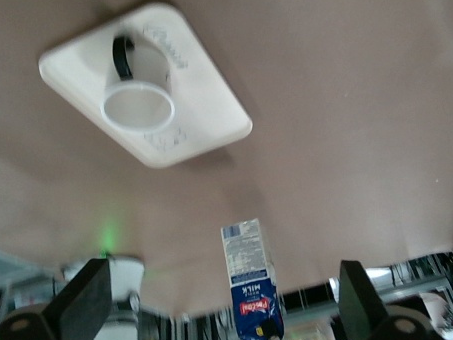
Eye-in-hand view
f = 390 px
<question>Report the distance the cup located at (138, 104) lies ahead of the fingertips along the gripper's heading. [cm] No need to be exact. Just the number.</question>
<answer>39</answer>
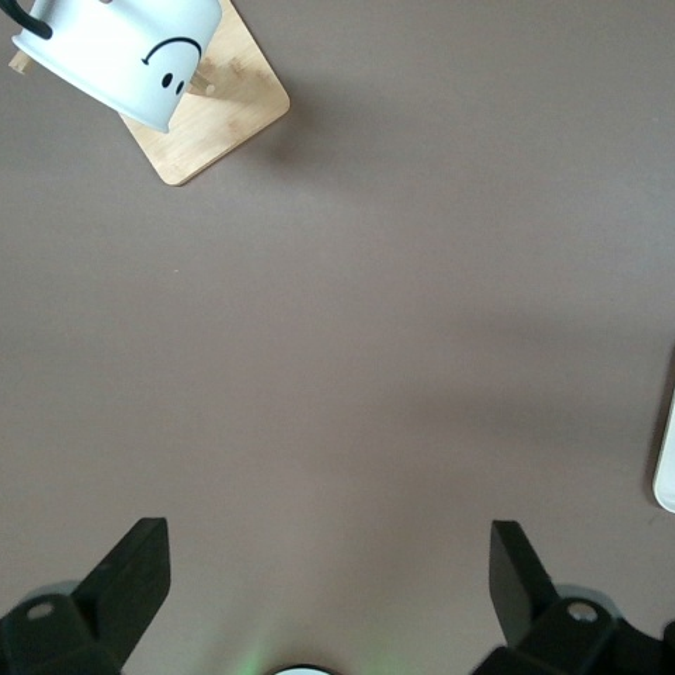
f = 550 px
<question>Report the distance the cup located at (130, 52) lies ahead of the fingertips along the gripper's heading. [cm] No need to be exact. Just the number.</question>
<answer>16</answer>
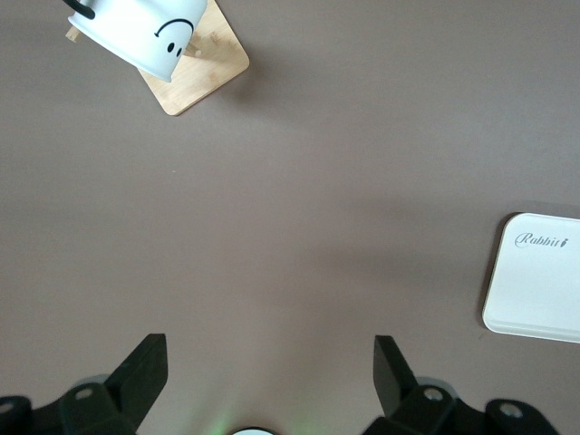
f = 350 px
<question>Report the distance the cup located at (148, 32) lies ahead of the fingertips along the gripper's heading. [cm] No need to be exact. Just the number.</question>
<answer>15</answer>
